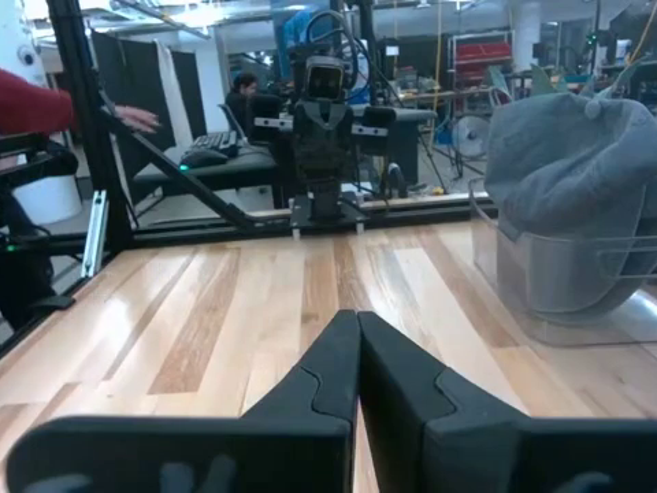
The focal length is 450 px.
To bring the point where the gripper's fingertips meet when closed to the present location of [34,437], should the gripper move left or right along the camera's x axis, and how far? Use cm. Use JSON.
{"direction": "left", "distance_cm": 3.1}

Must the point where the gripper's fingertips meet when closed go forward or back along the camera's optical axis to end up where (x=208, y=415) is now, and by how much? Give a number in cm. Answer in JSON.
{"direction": "forward", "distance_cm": 24.7}

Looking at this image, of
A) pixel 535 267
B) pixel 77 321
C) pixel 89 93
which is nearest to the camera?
pixel 535 267

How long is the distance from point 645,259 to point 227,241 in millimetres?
584

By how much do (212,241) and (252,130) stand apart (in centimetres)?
27.4

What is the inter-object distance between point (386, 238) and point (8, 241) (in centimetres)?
65.2

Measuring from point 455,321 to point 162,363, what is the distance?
0.983 feet

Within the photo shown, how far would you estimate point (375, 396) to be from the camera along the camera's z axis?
8.4 cm

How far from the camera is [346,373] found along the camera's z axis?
7.3cm

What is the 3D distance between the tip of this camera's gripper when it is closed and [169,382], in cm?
34.7

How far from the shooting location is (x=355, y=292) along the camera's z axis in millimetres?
547

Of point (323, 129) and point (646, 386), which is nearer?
point (646, 386)

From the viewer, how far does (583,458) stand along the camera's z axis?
0.122 feet

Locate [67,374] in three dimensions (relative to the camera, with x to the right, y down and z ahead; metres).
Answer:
(-0.254, 0.125, 0.423)

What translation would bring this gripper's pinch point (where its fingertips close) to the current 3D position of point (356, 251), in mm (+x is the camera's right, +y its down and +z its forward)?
(35, -12, 569)

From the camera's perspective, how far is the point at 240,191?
46.03 inches

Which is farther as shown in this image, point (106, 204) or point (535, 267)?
point (106, 204)

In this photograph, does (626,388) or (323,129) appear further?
(323,129)

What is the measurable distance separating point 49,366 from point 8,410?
0.065 metres

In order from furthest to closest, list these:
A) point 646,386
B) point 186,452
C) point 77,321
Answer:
point 77,321, point 646,386, point 186,452

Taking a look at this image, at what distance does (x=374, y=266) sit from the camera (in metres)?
0.622

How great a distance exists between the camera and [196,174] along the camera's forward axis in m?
1.095

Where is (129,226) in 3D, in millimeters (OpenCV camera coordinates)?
(-345, -34, 760)

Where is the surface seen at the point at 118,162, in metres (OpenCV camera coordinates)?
(-0.347, -0.139, 0.724)

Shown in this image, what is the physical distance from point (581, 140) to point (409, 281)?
24.2 centimetres

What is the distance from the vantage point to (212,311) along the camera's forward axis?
527mm

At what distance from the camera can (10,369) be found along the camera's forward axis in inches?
17.18
